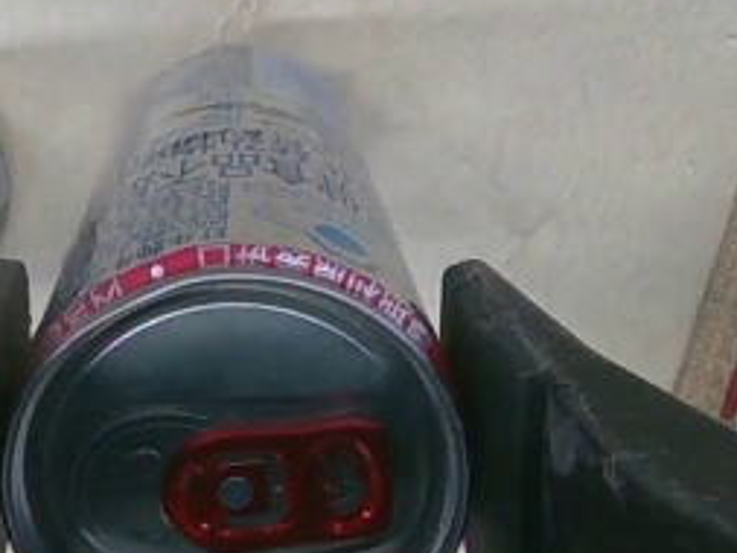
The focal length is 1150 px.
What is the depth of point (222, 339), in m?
0.12
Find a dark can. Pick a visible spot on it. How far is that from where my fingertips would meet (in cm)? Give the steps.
Where the fingertips would meet: pixel (240, 288), depth ~ 15.0 cm
Dark can: pixel (240, 472), depth ~ 12.0 cm
Ahead = object depth - fingertip depth = 12.0 - 15.0 = -3.0 cm
Right of the fingertips ~ 0.0 cm
Down from the fingertips ~ 1.6 cm
Straight-line distance = sqrt(ahead**2 + right**2 + down**2) = sqrt((-3.0)**2 + 0.0**2 + 1.6**2) = 3.4 cm
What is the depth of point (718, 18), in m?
0.27
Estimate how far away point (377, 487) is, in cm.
12.0
